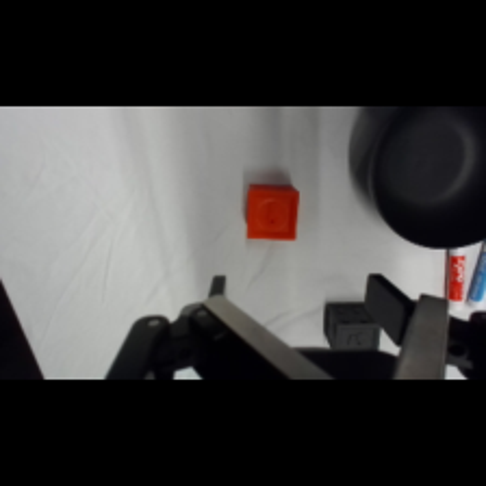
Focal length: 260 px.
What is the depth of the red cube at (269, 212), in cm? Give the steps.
Actual size ≈ 5.6 cm
Endpoints: (246, 212), (296, 212)
Size in pixels = 296 - 246 = 50 px
Distance = focal length · actual size / size in pixels = 260 · 5.6 / 50 = 29.1 cm
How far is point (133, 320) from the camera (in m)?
0.40
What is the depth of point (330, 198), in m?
0.33
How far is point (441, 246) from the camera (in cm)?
28.7
